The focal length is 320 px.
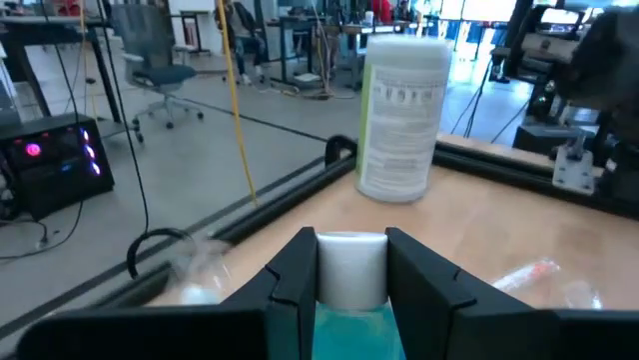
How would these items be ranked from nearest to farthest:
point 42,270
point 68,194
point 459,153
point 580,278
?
point 580,278, point 459,153, point 42,270, point 68,194

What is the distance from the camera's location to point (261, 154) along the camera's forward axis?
2685 mm

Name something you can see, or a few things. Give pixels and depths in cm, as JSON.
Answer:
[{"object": "white cap", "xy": [349, 262], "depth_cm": 9.1}]

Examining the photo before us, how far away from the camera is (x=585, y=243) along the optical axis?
15.24 inches

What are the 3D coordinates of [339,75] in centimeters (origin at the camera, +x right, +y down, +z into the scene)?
(26.7, -160.9, 483.5)

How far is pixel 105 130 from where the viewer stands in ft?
9.086

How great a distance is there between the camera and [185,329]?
3.6 cm

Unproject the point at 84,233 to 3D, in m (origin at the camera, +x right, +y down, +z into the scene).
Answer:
(-1.294, 0.273, 1.742)

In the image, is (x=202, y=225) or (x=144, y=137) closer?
(x=202, y=225)

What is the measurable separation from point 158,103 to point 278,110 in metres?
1.297

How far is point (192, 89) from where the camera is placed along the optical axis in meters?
4.499

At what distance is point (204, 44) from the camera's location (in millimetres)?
6131

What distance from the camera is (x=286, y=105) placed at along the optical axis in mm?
3975

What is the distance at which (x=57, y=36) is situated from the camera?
2.391m

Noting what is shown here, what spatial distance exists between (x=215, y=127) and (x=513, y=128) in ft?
9.918

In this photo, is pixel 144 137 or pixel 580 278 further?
pixel 144 137

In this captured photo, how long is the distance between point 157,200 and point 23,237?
66.4 cm

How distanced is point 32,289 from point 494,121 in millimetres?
3813
